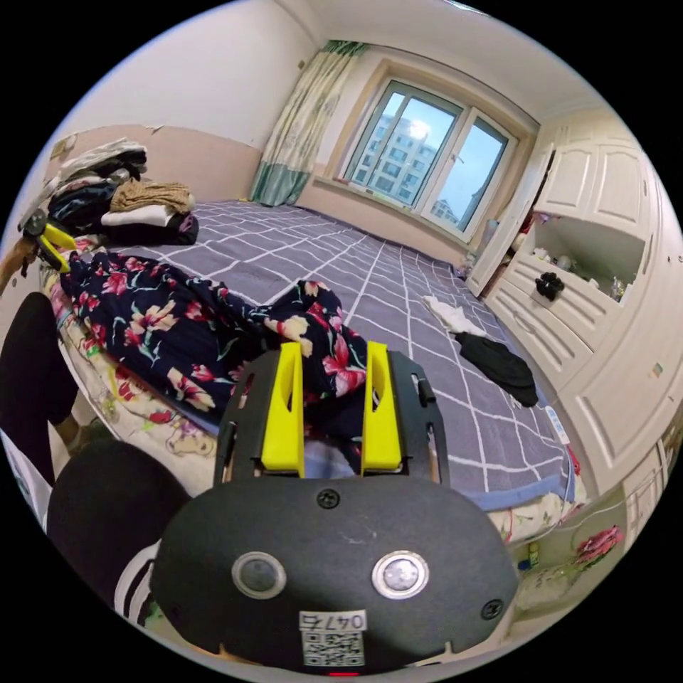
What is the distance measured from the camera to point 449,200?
5.715ft

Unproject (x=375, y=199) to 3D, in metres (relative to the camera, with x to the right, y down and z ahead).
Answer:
(0.339, -1.541, 1.763)

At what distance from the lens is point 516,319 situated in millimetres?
1028

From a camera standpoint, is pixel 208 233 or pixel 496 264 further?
pixel 496 264

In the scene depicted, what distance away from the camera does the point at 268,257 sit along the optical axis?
70.0 centimetres

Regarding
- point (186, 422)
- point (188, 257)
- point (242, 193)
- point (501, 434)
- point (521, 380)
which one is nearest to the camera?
point (186, 422)

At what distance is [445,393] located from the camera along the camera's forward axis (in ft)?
1.594

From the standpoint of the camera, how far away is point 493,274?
1405 mm

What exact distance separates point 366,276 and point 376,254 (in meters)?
0.633

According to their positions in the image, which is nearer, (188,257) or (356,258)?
(188,257)

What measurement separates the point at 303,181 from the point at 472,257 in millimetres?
2052

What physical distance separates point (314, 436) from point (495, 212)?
8.881 feet

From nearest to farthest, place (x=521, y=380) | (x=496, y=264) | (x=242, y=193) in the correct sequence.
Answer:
(x=521, y=380)
(x=496, y=264)
(x=242, y=193)

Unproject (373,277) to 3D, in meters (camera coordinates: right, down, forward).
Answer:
(0.153, -0.351, 0.978)

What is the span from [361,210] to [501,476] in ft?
7.745

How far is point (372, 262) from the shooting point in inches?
47.30

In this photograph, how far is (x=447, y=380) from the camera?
0.528m

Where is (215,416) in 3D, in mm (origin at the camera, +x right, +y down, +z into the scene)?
(-177, 98, 234)

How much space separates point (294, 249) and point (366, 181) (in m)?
1.859

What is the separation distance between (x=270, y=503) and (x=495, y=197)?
9.455 ft

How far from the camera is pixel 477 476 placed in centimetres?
30.9

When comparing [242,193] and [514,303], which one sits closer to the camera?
[514,303]

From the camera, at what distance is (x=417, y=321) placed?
0.757 m
